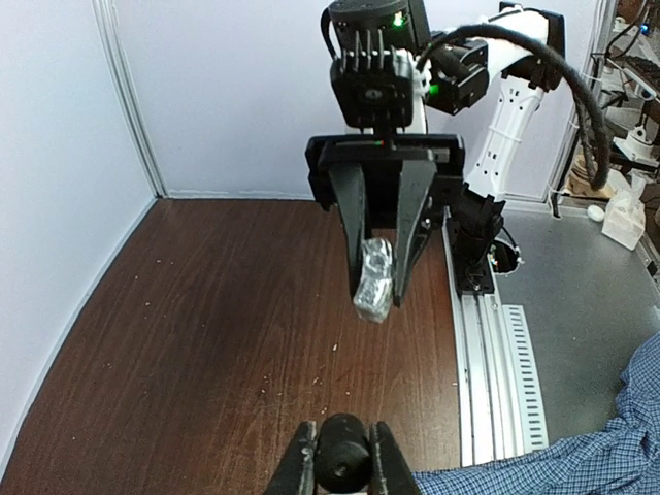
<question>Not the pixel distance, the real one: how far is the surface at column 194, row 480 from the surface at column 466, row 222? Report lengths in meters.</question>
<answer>around 0.558 m</answer>
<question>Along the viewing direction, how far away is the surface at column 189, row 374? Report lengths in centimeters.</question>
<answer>around 47.8 cm</answer>
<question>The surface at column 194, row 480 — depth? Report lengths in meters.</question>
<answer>around 0.365 m</answer>
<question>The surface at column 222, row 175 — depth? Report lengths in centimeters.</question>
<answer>around 82.2 cm</answer>
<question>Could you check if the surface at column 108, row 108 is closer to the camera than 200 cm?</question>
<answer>yes</answer>
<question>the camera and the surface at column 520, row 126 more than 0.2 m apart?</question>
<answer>yes</answer>
